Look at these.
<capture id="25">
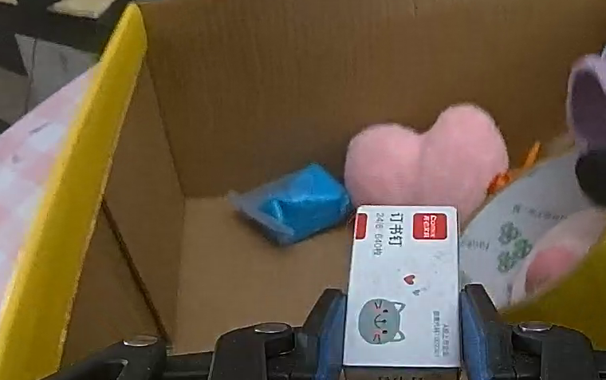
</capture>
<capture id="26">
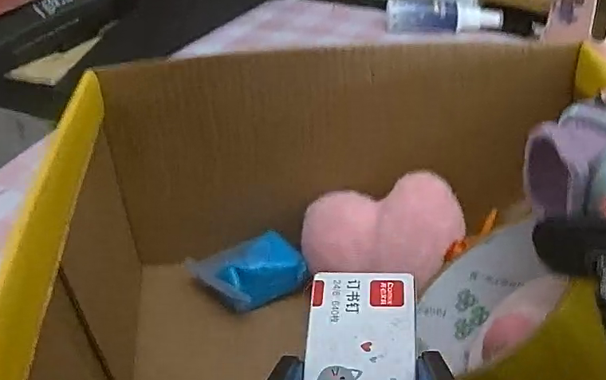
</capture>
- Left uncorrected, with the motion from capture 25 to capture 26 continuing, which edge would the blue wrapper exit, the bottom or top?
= bottom
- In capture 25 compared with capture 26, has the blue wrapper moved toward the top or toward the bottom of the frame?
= toward the top
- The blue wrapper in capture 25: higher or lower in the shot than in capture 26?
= higher
